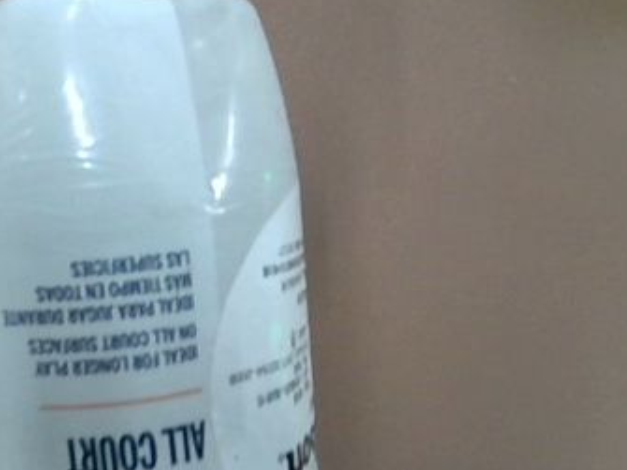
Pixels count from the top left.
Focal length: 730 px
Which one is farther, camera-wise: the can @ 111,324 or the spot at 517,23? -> spot at 517,23
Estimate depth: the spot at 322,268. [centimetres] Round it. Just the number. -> 20
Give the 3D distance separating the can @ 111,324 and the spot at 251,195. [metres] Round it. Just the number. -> 0.03
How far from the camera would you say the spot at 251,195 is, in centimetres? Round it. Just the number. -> 12
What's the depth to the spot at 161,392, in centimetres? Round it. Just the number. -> 11
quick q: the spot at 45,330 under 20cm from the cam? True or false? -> True.
